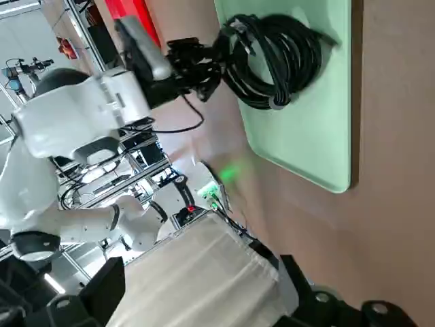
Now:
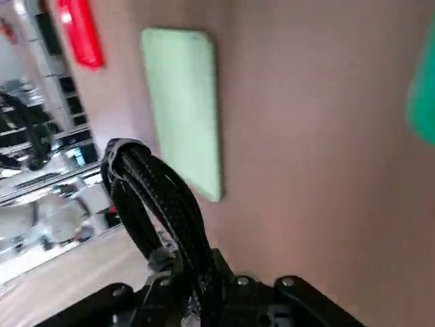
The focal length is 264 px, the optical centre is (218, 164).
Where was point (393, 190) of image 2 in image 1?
out of view
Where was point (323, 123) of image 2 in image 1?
out of view
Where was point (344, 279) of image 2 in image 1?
out of view
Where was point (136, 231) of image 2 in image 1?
moved
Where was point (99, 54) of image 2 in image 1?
[154, 33]
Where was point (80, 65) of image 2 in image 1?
hidden
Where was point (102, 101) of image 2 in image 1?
hidden
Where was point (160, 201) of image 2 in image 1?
moved
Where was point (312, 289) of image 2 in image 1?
on the gripper
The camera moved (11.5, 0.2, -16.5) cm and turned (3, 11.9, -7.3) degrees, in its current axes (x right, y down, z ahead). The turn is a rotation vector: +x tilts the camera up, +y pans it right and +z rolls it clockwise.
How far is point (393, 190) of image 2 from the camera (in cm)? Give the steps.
In image 1: out of view, so can't triangulate
Estimated depth ~ 30.4 cm
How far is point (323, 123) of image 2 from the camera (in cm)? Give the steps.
In image 1: out of view, so can't triangulate
Estimated depth ~ 34.4 cm
